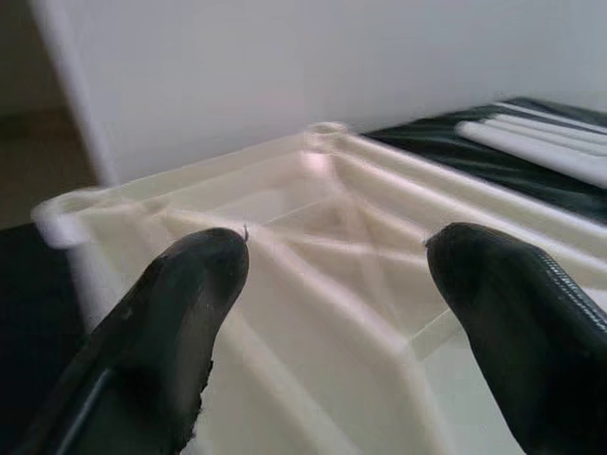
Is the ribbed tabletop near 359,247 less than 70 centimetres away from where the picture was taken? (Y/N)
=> Y
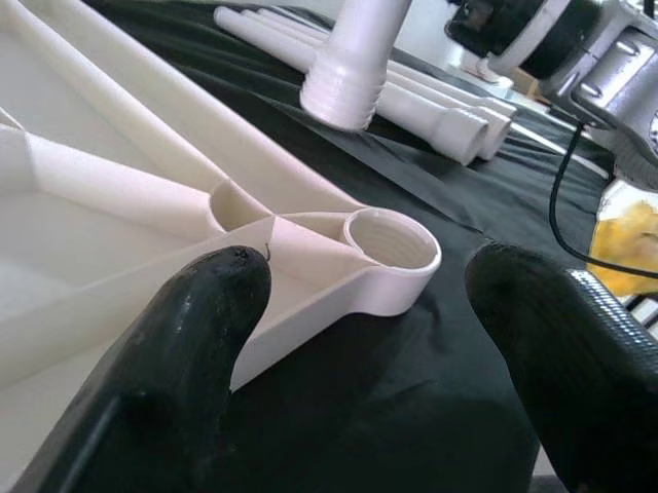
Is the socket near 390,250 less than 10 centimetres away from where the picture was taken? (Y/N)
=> N
